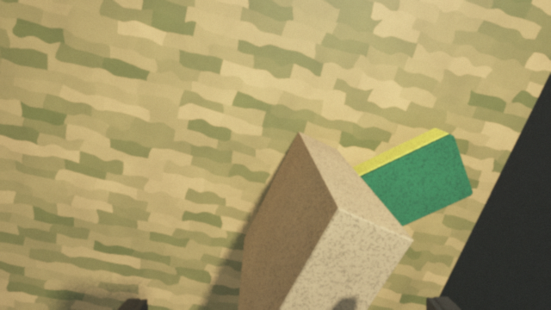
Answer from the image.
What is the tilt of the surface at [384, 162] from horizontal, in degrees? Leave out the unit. 88
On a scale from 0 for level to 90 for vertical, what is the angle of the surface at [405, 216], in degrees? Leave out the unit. 0
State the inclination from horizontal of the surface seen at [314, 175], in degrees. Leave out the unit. 90
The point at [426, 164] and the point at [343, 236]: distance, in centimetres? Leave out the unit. 19
